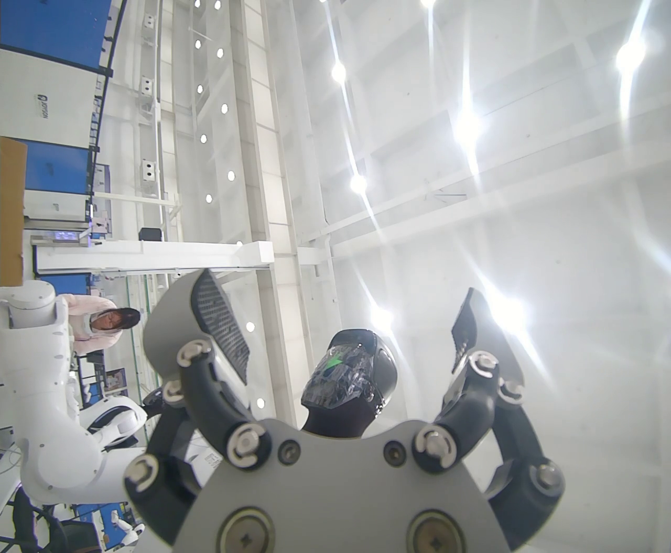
- Let me know the depth of the spot at (413, 172). I need it in cm. Roughly is fine.
- 430 cm
- How far into the scene is the spot at (395, 235), counting from the camera? I need it in cm. Roughly is fine.
- 462 cm
- Depth to the spot at (450, 307), please. I need it in cm. Roughly is fine.
- 416 cm
- how far is the spot at (450, 307) from the spot at (355, 368) in real life
I need it in cm. Roughly is fine.
- 404 cm
